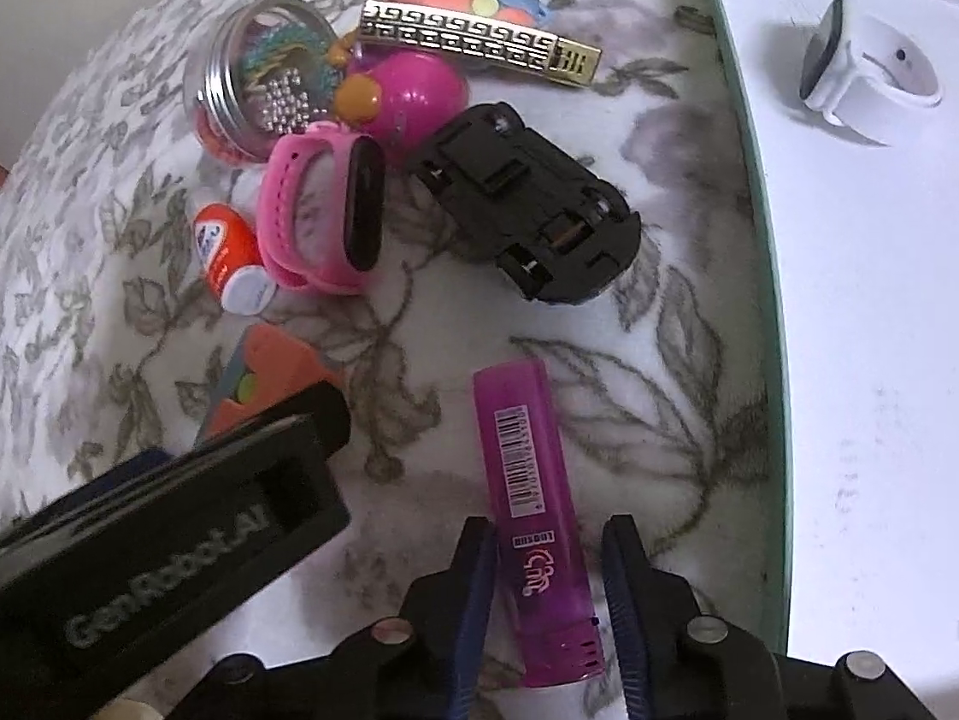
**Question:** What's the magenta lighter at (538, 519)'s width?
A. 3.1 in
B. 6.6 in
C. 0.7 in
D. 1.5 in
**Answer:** C

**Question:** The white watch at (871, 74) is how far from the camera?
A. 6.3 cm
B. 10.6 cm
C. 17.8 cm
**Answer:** B

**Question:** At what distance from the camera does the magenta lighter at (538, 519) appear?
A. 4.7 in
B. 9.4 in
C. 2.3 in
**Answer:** A

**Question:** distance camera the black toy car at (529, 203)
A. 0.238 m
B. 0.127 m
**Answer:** B

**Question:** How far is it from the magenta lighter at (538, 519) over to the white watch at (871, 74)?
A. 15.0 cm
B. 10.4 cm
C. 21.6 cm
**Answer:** A

